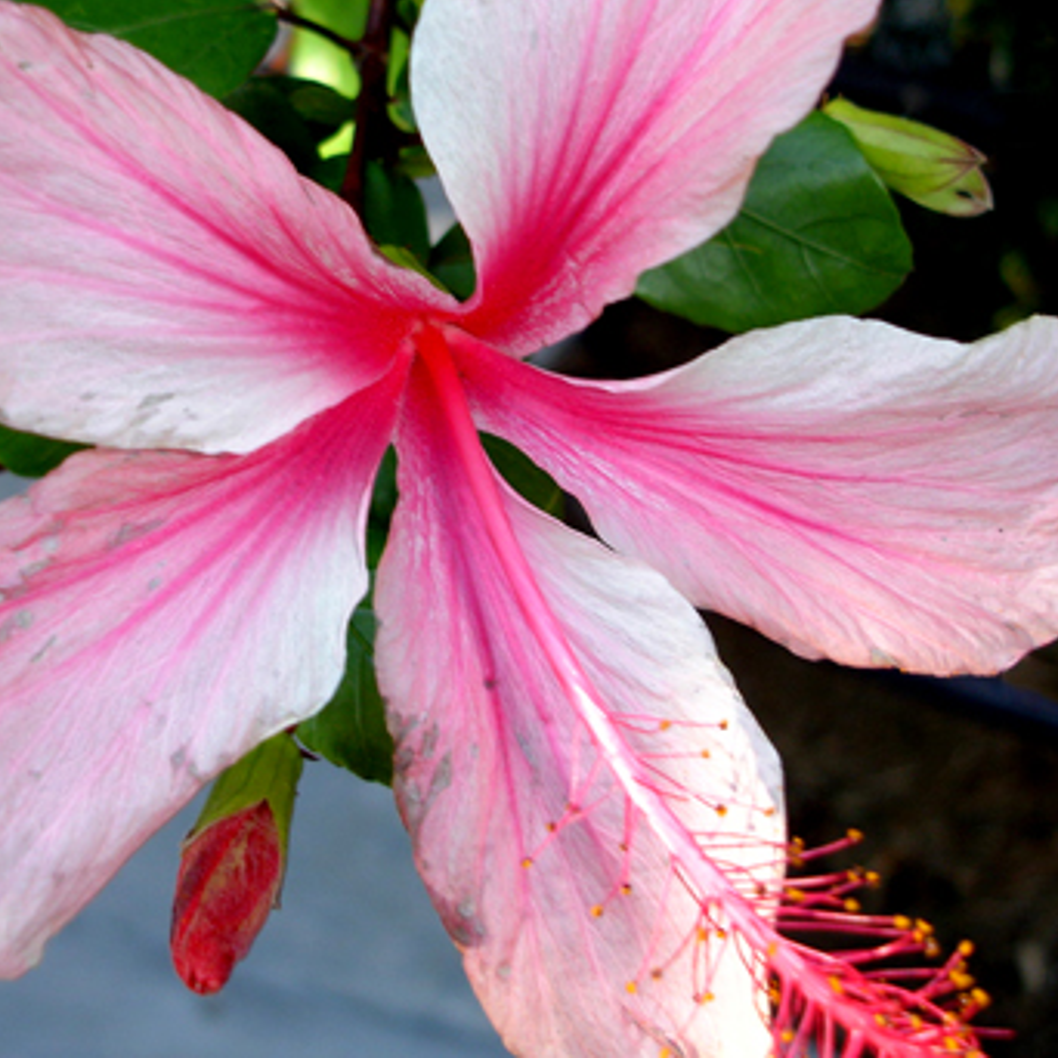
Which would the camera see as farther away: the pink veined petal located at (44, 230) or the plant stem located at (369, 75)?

the plant stem

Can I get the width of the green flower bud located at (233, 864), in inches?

0.5 in

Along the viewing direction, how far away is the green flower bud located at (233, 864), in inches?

8.9 in

